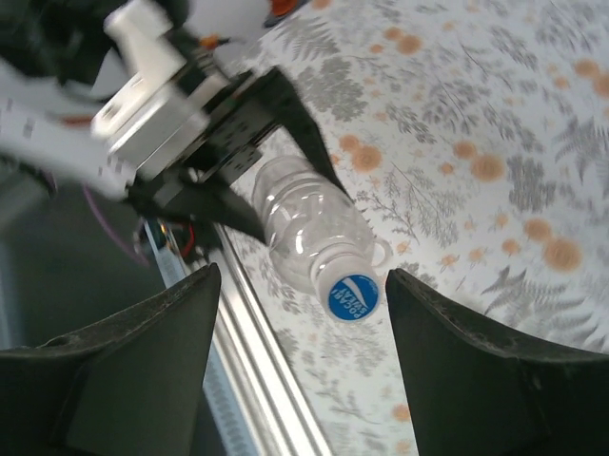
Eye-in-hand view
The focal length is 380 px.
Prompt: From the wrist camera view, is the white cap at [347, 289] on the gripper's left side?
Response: no

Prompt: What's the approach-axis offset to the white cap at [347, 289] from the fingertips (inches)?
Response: 0.3 inches

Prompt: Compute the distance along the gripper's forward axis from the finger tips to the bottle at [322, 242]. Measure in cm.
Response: 4.0 centimetres

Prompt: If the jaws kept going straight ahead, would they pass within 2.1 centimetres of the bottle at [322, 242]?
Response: no

